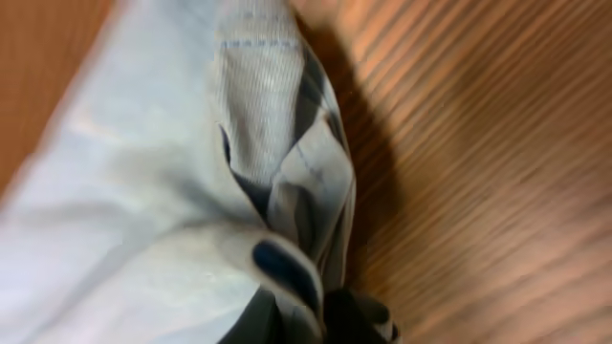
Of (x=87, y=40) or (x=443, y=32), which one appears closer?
(x=443, y=32)

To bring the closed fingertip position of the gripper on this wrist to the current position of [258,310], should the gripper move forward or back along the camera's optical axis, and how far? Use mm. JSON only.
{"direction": "back", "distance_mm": 29}

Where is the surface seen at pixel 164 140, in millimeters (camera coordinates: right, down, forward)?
(-60, -13, 134)

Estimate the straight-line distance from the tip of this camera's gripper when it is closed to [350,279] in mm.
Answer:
37

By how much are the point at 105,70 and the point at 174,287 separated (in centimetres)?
10.2

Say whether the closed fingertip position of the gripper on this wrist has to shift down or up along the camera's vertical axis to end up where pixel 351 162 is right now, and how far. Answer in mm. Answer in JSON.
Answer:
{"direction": "up", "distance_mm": 38}

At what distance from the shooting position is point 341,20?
10.0cm

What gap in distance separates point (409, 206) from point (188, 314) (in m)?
0.12

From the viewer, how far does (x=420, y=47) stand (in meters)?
0.10

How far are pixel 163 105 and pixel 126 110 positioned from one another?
2.1cm

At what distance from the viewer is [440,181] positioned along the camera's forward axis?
0.10 meters

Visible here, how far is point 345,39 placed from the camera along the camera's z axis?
10.2 centimetres

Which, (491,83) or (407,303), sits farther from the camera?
(407,303)

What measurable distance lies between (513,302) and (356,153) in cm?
7.5

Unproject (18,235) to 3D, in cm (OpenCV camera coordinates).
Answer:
(-16.8, 3.8, 18.2)

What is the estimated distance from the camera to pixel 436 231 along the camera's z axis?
4.29 inches

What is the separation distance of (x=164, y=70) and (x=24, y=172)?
119mm

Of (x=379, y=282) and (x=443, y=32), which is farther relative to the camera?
(x=379, y=282)

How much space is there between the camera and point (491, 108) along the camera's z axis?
0.307ft

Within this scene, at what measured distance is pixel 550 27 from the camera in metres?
0.08

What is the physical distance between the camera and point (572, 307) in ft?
0.33

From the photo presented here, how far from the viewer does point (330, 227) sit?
0.358ft

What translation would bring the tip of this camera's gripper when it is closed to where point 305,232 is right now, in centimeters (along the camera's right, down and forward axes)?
(0.1, -1.3, 1.5)

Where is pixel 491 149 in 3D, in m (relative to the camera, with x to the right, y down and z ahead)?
(0.059, -0.007, 0.096)
